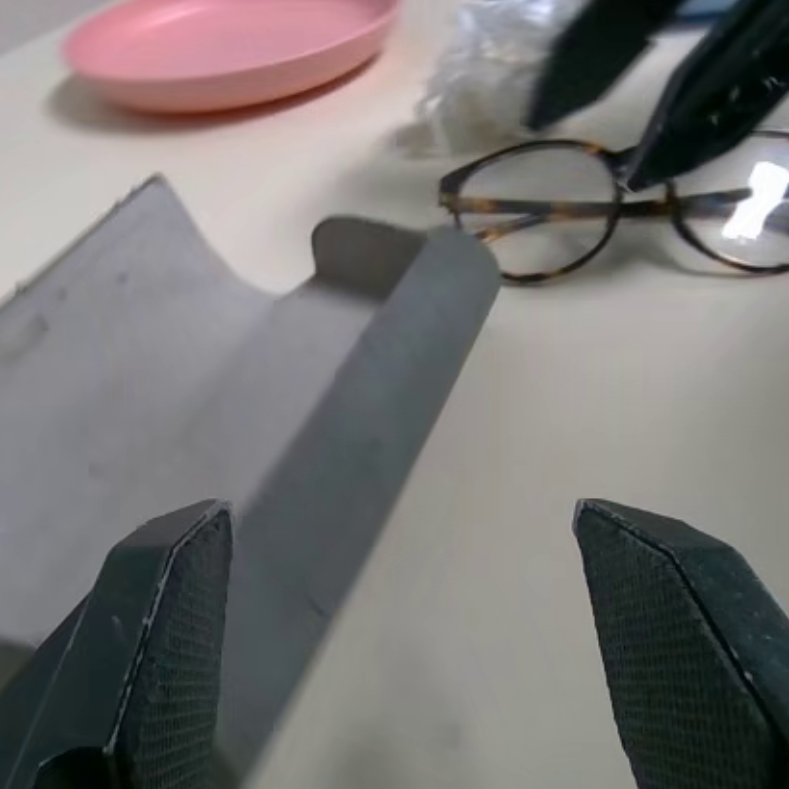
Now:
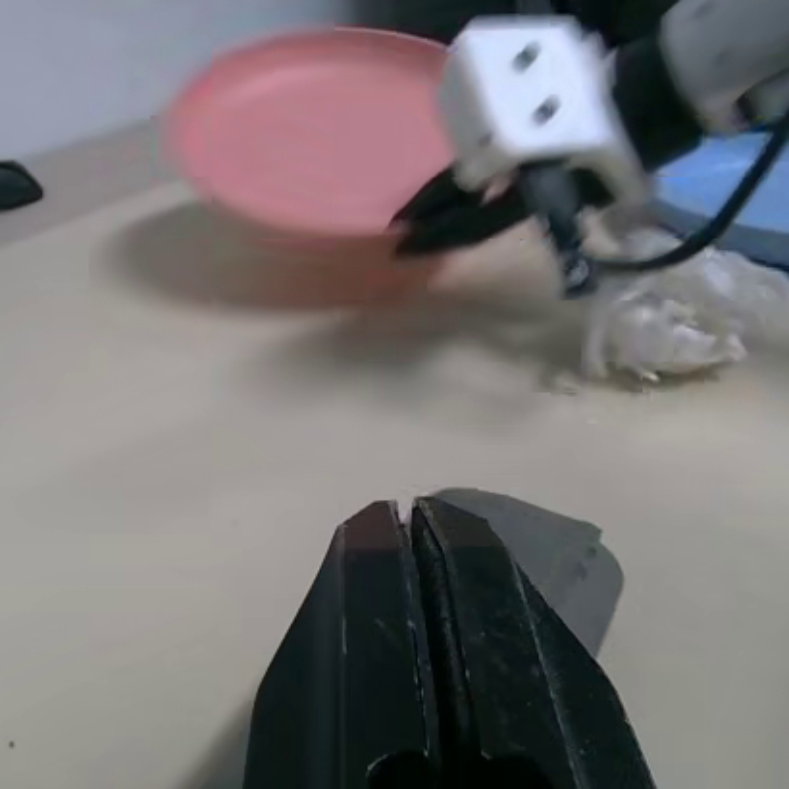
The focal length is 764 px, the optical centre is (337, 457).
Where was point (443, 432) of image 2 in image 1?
[344, 201]
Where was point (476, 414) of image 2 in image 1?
[374, 182]
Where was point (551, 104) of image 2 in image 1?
out of view
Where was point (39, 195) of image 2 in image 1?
out of view
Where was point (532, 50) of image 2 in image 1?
out of view
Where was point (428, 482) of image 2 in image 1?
hidden
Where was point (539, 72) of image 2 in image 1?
out of view
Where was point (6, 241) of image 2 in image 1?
out of view
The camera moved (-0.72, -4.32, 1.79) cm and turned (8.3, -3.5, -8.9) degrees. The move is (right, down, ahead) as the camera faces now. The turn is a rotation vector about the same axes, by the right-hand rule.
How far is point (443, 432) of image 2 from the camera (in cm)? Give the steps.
Match in image 1: (344, 201)
Lens distortion: small
Without the rotation = (344, 201) rotated by (-8.3, 3.5, 8.9) degrees = (419, 326)
Parallax in y = 326 - 432 = -106 px
Pixels from centre = 326 - 457 = -131 px
Depth = (focal length * move down - pixels from centre * move ahead) / parallax = (764 * (-4.32) - (-131) * 1.79) / (-106) = (-3300.48 - (-234.49)) / (-106) = -3065.99 / (-106) = 28.9 cm
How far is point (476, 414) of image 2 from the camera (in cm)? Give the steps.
Match in image 1: (374, 182)
Lens distortion: small
Without the rotation = (374, 182) rotated by (-8.3, 3.5, 8.9) degrees = (451, 312)
Parallax in y = 312 - 414 = -102 px
Pixels from centre = 312 - 457 = -145 px
Depth = (focal length * move down - pixels from centre * move ahead) / parallax = (764 * (-4.32) - (-145) * 1.79) / (-102) = (-3300.48 - (-259.55)) / (-102) = -3040.93 / (-102) = 29.8 cm
